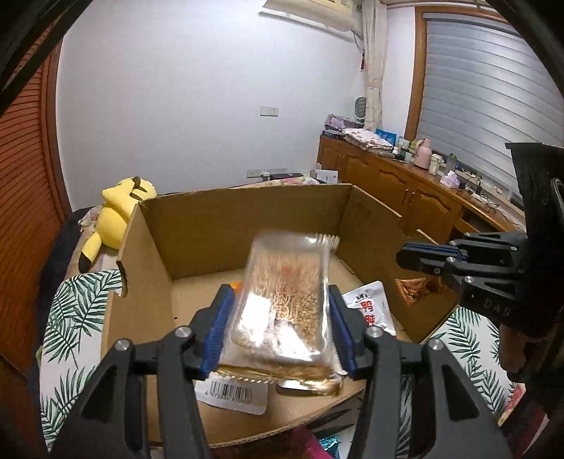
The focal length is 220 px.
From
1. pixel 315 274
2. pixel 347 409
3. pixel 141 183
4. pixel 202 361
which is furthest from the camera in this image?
pixel 141 183

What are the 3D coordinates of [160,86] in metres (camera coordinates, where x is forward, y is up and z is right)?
(1.204, 1.160, -0.940)

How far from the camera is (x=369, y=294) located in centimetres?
26.6

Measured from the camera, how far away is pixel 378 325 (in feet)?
0.762

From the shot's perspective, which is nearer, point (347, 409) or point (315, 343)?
point (315, 343)

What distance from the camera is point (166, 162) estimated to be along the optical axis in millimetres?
1597

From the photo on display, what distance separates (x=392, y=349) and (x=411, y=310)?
22.3 cm

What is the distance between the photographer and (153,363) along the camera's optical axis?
61mm

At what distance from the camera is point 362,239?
1.027 feet

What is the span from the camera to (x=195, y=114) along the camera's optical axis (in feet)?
4.881

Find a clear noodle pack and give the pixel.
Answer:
(285, 303)

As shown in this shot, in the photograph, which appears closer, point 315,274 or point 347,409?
point 315,274

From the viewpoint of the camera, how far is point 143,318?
14.0 centimetres

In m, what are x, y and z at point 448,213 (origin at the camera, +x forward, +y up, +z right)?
(1.043, 0.129, 1.042)

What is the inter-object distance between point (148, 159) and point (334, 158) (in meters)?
1.715

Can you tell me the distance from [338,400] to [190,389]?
178mm

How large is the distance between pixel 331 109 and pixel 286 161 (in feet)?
2.516

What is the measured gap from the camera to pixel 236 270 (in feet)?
1.026
